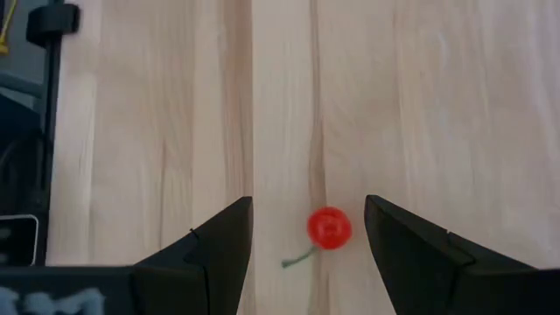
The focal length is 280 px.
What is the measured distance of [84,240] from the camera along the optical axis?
0.223m

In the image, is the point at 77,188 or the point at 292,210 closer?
the point at 292,210

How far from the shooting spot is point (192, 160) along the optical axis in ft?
0.671

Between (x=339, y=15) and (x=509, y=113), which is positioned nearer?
(x=509, y=113)

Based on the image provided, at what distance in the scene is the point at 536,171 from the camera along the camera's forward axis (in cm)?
14.8

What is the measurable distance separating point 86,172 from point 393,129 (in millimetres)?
237

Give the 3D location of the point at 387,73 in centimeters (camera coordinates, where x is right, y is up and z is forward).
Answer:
(6.6, 5.3, 17.4)

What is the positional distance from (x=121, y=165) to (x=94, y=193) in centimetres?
3.3

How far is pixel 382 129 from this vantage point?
0.171 metres

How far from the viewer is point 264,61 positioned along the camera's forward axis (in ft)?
0.648

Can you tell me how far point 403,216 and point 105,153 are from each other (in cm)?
23.0

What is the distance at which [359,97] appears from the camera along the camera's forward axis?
0.177 meters

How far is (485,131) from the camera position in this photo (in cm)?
15.6

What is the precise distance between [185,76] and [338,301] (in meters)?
0.188

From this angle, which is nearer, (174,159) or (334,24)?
(334,24)

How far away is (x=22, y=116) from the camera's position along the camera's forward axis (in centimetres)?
25.3

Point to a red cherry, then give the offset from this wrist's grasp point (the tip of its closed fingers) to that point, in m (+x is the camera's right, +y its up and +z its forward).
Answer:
(330, 228), offset (0.017, -0.019, 0.046)

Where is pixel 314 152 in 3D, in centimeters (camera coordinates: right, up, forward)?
(2.1, 0.4, 18.1)
